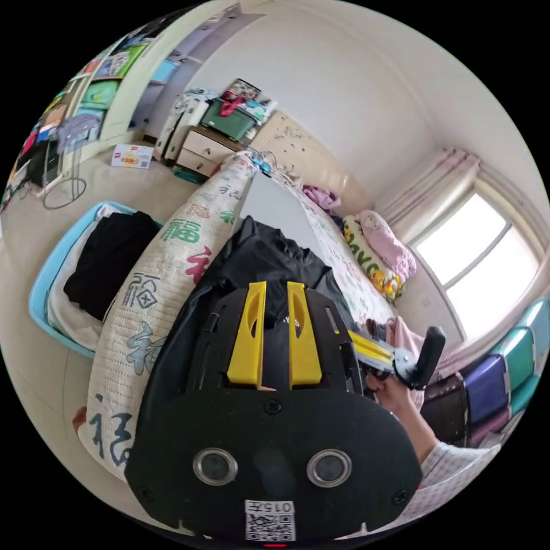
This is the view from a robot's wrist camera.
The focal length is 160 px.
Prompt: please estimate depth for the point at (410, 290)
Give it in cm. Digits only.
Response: 153.2

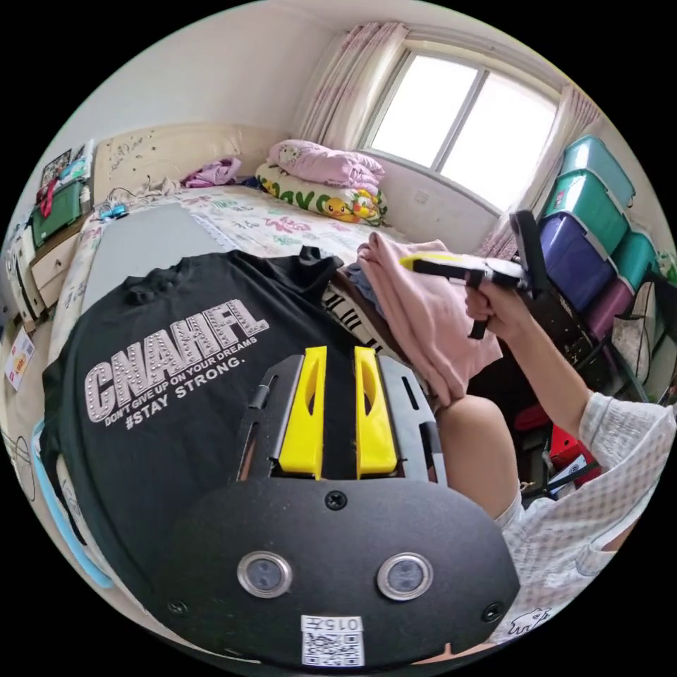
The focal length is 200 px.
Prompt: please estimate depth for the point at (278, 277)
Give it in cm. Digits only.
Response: 48.9

